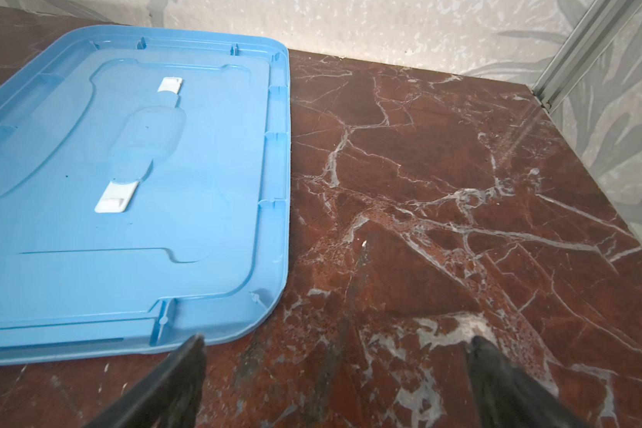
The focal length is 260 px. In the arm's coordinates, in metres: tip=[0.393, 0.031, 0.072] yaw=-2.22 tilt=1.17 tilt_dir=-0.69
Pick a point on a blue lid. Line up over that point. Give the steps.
Blue lid: pixel (92, 130)
Where the gripper would land: (317, 377)
Gap right in the image ≈ -0.199 m
Gap up in the image ≈ 0.165 m
Image right, in the arm's axes = (cos(yaw), sin(yaw)) = (cos(-2.22), sin(-2.22)) = (-0.605, -0.797)
Image up, in the arm's axes = (-sin(yaw), cos(yaw)) = (0.797, -0.605)
Move = gap right × image right + gap up × image up = -0.199 × (-0.605, -0.797) + 0.165 × (0.797, -0.605) = (0.252, 0.059) m
New position = tip + move = (0.393, 0.031) + (0.252, 0.059) = (0.645, 0.090) m
Distance to move = √(0.252² + 0.059²) = 0.259 m
Lined up before the move (within 0.02 m)? 0.259 ≥ 0.02, so no
